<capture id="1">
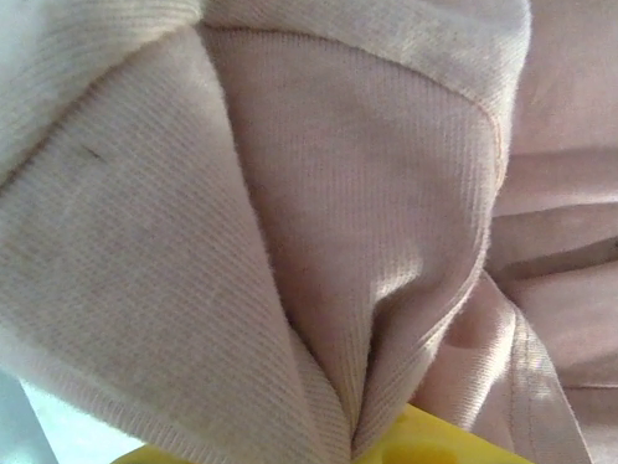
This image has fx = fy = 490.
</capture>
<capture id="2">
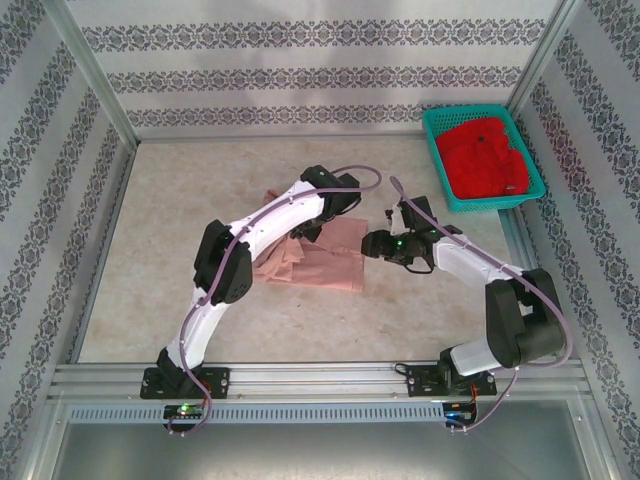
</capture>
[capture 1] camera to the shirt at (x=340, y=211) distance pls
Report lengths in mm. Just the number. 67
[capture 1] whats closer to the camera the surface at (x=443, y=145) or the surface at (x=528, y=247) surface at (x=443, y=145)
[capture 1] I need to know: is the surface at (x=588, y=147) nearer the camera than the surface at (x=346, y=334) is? Nope
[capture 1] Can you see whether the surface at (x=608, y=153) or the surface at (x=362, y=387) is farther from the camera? surface at (x=608, y=153)
